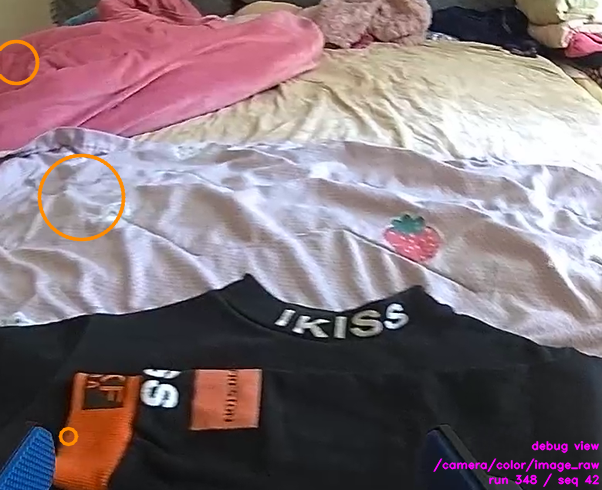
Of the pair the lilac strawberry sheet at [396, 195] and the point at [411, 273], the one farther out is the lilac strawberry sheet at [396, 195].
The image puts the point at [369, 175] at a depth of fifty-five centimetres.
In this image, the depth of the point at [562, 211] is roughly forty-eight centimetres.
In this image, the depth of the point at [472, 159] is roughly sixty-one centimetres.
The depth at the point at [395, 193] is forty-eight centimetres.
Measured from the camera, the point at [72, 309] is thirty-six centimetres away.
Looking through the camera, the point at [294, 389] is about twenty-nine centimetres away.
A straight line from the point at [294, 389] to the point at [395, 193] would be twenty-seven centimetres long.
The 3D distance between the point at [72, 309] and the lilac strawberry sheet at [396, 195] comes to thirty-three centimetres.
